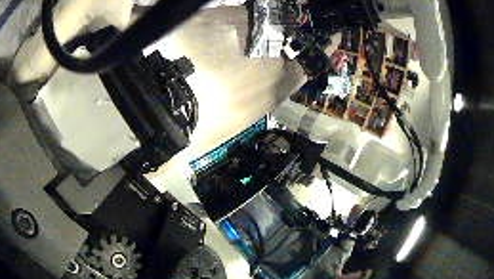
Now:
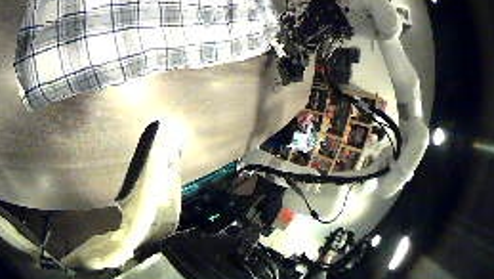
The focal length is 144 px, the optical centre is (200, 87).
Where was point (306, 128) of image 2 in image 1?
[340, 72]
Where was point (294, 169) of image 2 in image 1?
[330, 124]
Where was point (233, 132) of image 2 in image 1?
[252, 88]
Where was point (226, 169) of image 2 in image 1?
[255, 127]
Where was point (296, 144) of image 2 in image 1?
[332, 89]
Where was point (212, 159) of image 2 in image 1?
[230, 124]
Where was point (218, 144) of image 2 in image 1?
[234, 105]
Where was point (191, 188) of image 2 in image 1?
[218, 153]
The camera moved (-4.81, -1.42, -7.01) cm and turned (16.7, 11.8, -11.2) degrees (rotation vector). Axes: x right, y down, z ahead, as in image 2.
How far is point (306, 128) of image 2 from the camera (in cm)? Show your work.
In image 1: (340, 72)
Lens distortion: too large to triangulate
Depth by eye ≈ 146.4 cm
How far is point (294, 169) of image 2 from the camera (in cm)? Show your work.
In image 1: (330, 124)
Lens distortion: too large to triangulate
Depth by eye ≈ 41.0 cm
